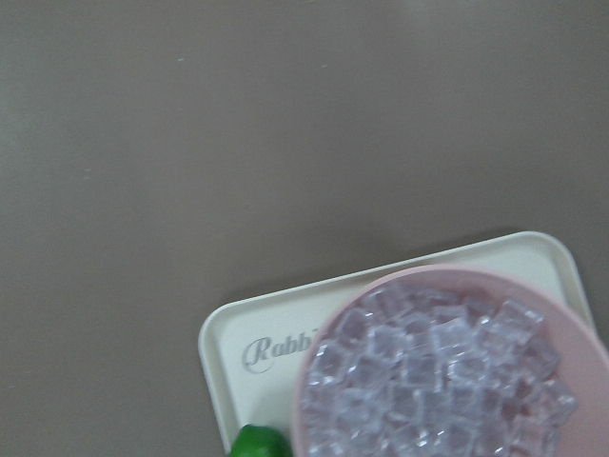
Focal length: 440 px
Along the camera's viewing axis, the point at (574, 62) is 37.7 centimeters out.
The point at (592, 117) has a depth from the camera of 37.5 centimeters.
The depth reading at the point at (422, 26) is 38.3 centimeters.
